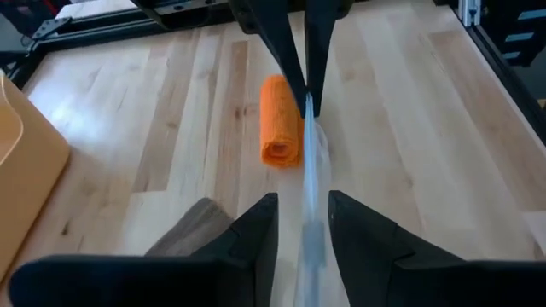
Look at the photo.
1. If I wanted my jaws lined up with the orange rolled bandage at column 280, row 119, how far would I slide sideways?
Left 0.5 centimeters
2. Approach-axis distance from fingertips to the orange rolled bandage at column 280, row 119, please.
Approx. 19.4 centimeters
